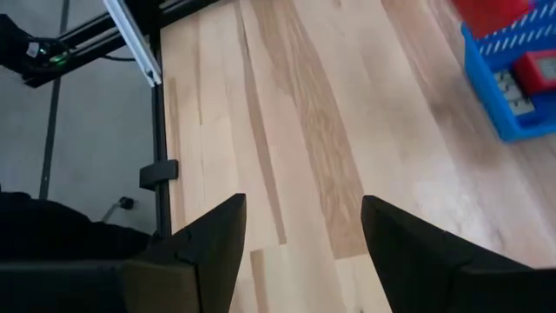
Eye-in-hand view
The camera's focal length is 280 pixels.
With respect to the gripper, is the red charger block seen at column 535, row 64 located on the left or on the right? Reply in plain English.
Answer: I'd say right.
how far away is the red charger block seen at column 535, row 64 from the camera in this shot
Reply in plain English.
Answer: The depth is 241 millimetres.
The red charger block seen at column 535, row 64 relative to the end effector axis, up/down, as seen from the wrist camera? Reply in plain English.
Answer: Should be 46 millimetres up.
